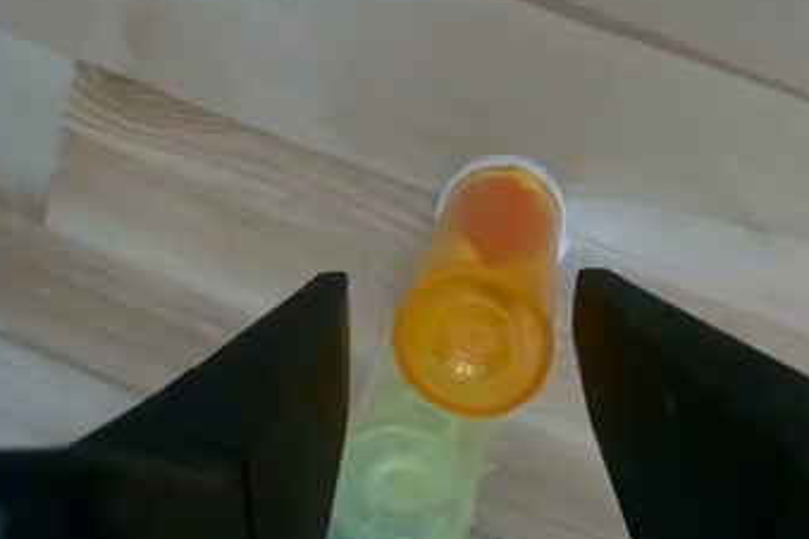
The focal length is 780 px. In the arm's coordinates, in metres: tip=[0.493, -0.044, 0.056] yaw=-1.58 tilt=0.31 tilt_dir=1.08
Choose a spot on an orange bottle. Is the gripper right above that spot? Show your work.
Orange bottle: pixel (471, 327)
Going straight down, the gripper lands at: (471, 307)
Gap right in the picture ≈ 0.001 m
Gap up in the picture ≈ -0.001 m
Picture right, in the arm's axes = (cos(yaw), sin(yaw)) = (cos(-1.58), sin(-1.58)) = (-0.009, -1.000)
Picture up, in the arm's axes = (-sin(yaw), cos(yaw)) = (1.000, -0.009)
Move = gap right × picture right + gap up × picture up = 0.001 × (-0.009, -1.000) + (-0.001) × (1.000, -0.009) = (-0.001, -0.001) m
Target = tip + move = (0.493, -0.044) + (-0.001, -0.001) = (0.492, -0.045) m
Length of the move = √((-0.001)² + (-0.001)²) = 0.001 m
Lined up (within 0.02 m)? 0.001 < 0.02, so yes
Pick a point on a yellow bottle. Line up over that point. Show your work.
Yellow bottle: pixel (406, 480)
Going straight down, the gripper lands at: (471, 307)
Gap right in the picture ≈ -0.008 m
Gap up in the picture ≈ -0.027 m
Picture right, in the arm's axes = (cos(yaw), sin(yaw)) = (cos(-1.58), sin(-1.58)) = (-0.009, -1.000)
Picture up, in the arm's axes = (-sin(yaw), cos(yaw)) = (1.000, -0.009)
Move = gap right × picture right + gap up × picture up = -0.008 × (-0.009, -1.000) + (-0.027) × (1.000, -0.009) = (-0.027, 0.008) m
Target = tip + move = (0.493, -0.044) + (-0.027, 0.008) = (0.466, -0.036) m
Length of the move = √((-0.027)² + 0.008²) = 0.028 m
Lined up before the move (within 0.02 m)? 0.028 ≥ 0.02, so no
